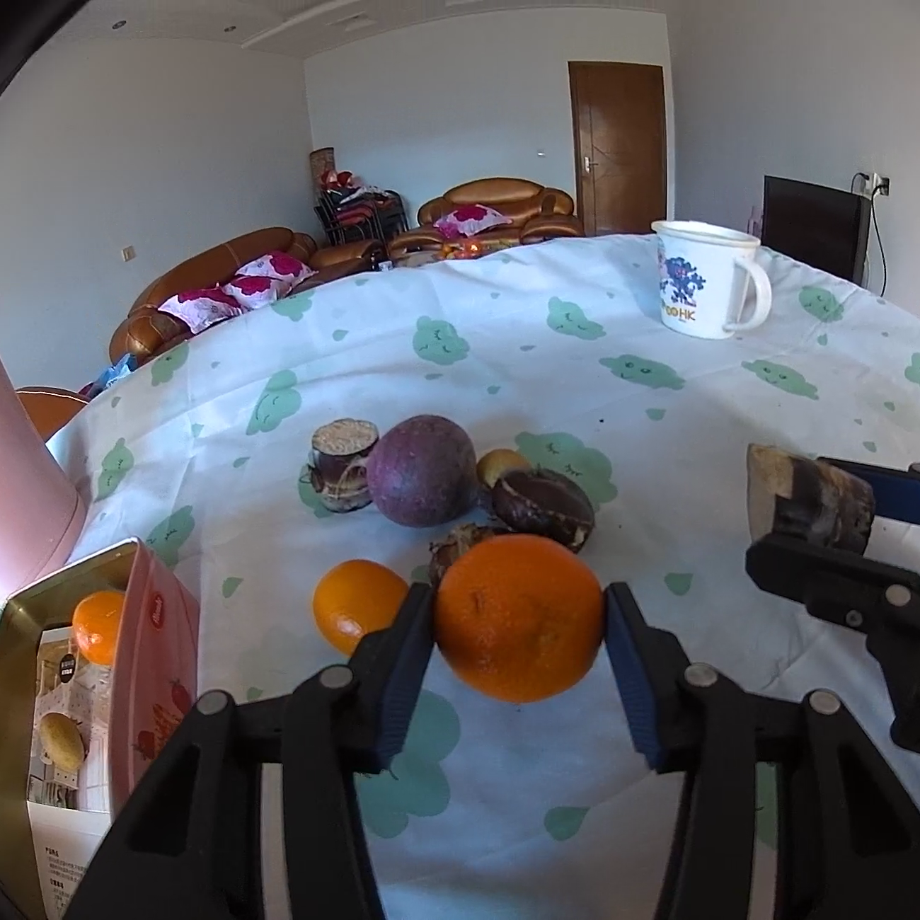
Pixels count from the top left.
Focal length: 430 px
**If this photo were converted to a disparity image with closer points shown lighter, which would be darker, the white mug or the purple fruit at (422, 464)?**
the white mug

**If the white mug and the purple fruit at (422, 464) were lined up directly in front of the lens without changing how far each is from it, which would stay fully visible, the white mug or the purple fruit at (422, 464)?**
the purple fruit

**Would pushing the white mug away from the purple fruit at (422, 464) send it rightward in this image?**
yes

**If the white mug were knocked directly away from the purple fruit at (422, 464), would it slide toward the right or left edge of the picture?**
right

